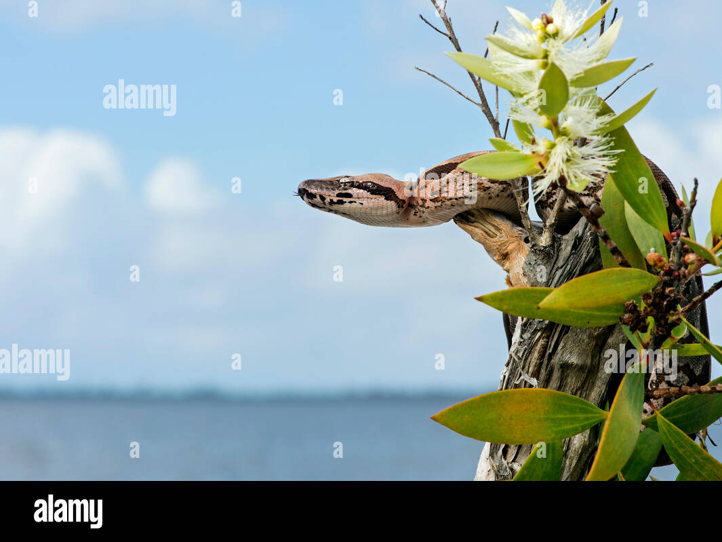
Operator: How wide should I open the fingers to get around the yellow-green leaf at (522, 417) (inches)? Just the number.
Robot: 1.0
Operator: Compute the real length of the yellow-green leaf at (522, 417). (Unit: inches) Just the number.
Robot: 3.3
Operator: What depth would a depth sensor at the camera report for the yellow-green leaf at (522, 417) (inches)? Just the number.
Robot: 18.5
